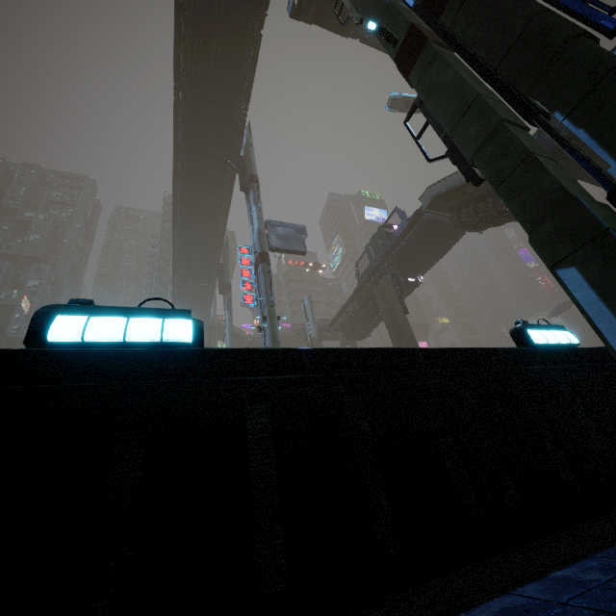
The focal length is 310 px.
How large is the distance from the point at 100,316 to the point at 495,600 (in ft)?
11.2

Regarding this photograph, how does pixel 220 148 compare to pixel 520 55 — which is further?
pixel 220 148

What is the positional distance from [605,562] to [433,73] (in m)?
8.50

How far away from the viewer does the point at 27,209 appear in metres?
64.8

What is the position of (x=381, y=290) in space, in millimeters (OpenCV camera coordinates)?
(6275, -1518, 26250)

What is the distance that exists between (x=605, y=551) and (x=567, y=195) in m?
4.30

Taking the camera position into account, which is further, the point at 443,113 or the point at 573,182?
the point at 443,113

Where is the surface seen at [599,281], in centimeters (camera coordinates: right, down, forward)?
(376, -34, 398)

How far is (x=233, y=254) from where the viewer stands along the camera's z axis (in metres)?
79.2

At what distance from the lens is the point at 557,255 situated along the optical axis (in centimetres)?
443

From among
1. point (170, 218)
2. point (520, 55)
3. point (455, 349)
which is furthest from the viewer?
point (170, 218)

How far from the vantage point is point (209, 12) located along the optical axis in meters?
20.7

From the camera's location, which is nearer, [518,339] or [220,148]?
[518,339]

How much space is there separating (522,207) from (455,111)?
8.97 ft

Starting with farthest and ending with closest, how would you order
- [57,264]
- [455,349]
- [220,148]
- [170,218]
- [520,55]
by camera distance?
[170,218]
[57,264]
[220,148]
[520,55]
[455,349]

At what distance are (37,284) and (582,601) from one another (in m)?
72.1

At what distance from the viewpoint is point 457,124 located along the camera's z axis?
20.4ft

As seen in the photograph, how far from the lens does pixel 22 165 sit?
225 feet

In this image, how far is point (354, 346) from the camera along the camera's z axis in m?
41.9

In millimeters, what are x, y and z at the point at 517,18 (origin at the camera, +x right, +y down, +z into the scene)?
(3505, -4842, 5156)

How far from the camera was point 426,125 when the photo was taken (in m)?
7.54

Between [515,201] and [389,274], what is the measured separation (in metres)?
21.9

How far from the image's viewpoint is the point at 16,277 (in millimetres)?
56375
